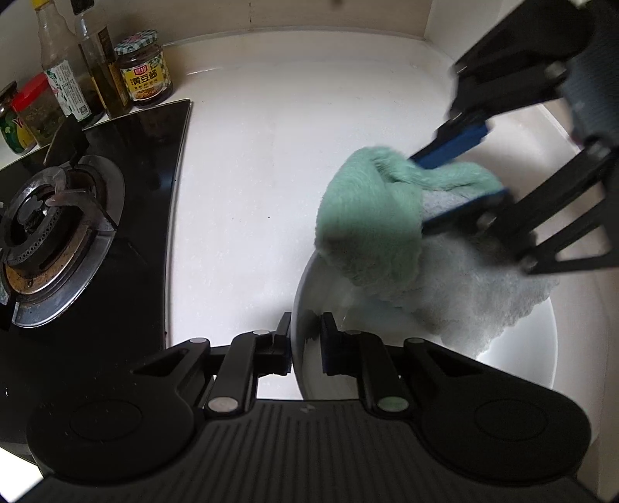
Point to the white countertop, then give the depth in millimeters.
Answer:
[252,162], 263 millimeters

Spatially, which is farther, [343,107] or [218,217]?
[343,107]

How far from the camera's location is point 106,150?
26.4cm

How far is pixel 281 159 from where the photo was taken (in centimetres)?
26.6

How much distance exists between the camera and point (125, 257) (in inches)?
8.08

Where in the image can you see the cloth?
(371, 221)

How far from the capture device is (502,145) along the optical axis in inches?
12.30

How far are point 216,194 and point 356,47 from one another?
1.068 feet

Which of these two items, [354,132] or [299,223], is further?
[354,132]

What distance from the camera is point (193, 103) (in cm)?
31.0

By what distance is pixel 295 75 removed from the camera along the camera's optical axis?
13.57 inches

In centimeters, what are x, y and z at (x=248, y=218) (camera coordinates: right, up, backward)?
(-5.0, 2.8, -23.3)

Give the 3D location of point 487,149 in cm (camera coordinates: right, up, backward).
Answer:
(22.7, 13.3, -30.4)

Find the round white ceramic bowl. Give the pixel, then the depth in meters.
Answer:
(518, 360), 0.180 meters

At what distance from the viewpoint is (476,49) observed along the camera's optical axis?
4.98 inches

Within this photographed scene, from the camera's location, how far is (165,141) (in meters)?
0.271

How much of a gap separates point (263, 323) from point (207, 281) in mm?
53

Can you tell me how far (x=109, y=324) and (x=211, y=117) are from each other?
0.802 ft

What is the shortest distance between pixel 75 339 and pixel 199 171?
0.190 m

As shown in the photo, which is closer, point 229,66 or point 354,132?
point 354,132
